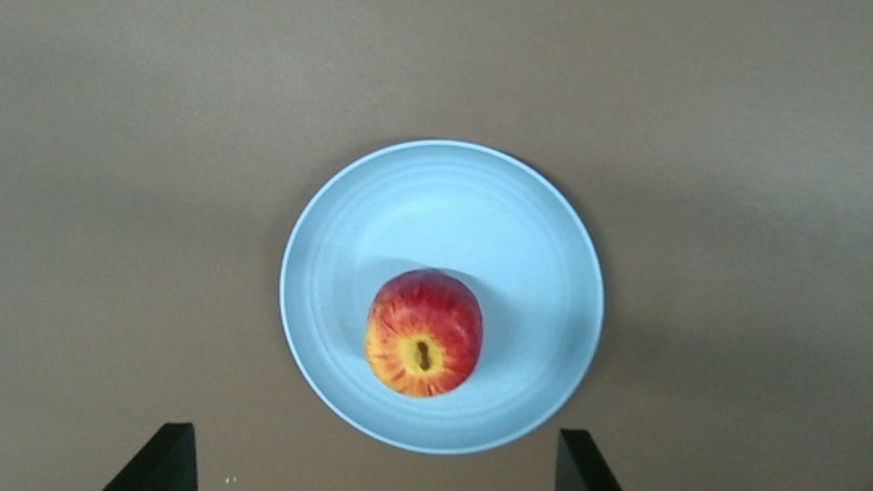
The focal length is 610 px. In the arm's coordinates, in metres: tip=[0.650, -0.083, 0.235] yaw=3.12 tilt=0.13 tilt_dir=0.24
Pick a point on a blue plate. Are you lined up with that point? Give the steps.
Blue plate: at (458, 209)
Spot straight below the gripper: (435, 307)
Gap right in the image ≈ 0.010 m
Gap up in the image ≈ 0.049 m
Image right, in the arm's axes = (cos(yaw), sin(yaw)) = (cos(3.12), sin(3.12)) = (-1.000, 0.022)
Image up, in the arm's axes = (-sin(yaw), cos(yaw)) = (-0.022, -1.000)
Move = gap right × image right + gap up × image up = 0.010 × (-1.000, 0.022) + 0.049 × (-0.022, -1.000) = (-0.011, -0.049) m
Goal = tip + move = (0.650, -0.083) + (-0.011, -0.049) = (0.639, -0.132) m
Length of the move = √((-0.011)² + (-0.049)²) = 0.050 m
Lined up (within 0.02 m)? 0.050 ≥ 0.02, so no
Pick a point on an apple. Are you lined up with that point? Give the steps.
Apple: at (427, 327)
Spot straight below the gripper: (435, 307)
Gap right in the image ≈ -0.005 m
Gap up in the image ≈ -0.011 m
Image right, in the arm's axes = (cos(yaw), sin(yaw)) = (cos(3.12), sin(3.12)) = (-1.000, 0.022)
Image up, in the arm's axes = (-sin(yaw), cos(yaw)) = (-0.022, -1.000)
Move = gap right × image right + gap up × image up = -0.005 × (-1.000, 0.022) + (-0.011) × (-0.022, -1.000) = (0.005, 0.011) m
Goal = tip + move = (0.650, -0.083) + (0.005, 0.011) = (0.655, -0.072) m
Length of the move = √(0.005² + 0.011²) = 0.012 m
Lined up (within 0.02 m)? 0.012 < 0.02, so yes
